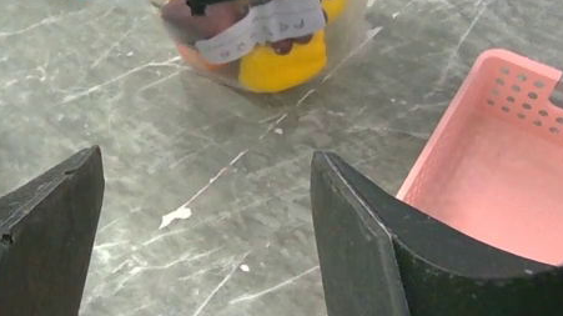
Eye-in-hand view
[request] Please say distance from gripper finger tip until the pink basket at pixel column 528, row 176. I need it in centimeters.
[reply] Roughly 44.6 centimetres
